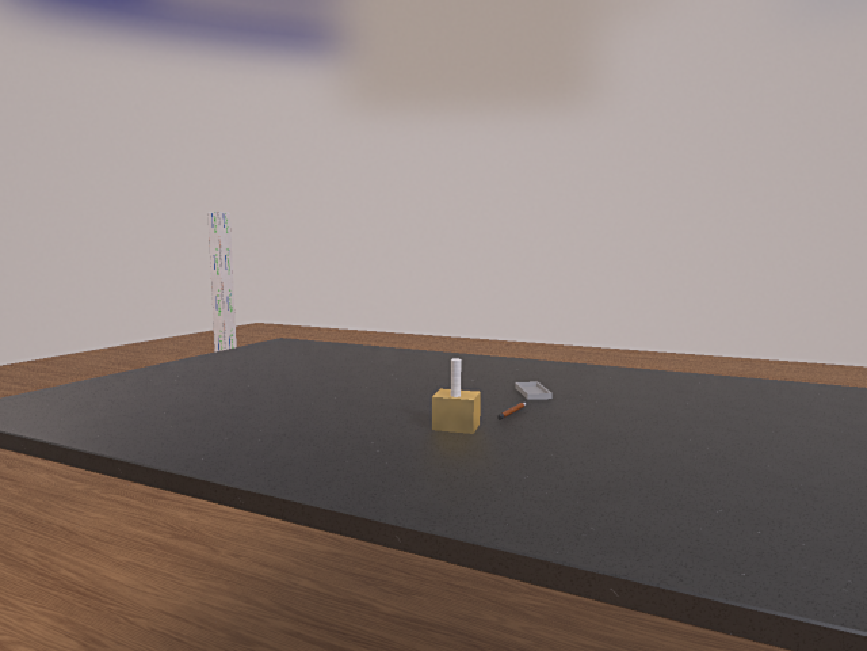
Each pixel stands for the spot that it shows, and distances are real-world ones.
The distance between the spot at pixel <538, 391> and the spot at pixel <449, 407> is 30.3 centimetres.
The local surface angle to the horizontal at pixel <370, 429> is 0 degrees.
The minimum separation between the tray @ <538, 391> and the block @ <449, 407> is 18.0 centimetres.
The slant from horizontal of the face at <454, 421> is 90 degrees.
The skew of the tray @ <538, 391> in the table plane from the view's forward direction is 6 degrees.
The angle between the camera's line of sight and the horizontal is 8 degrees.
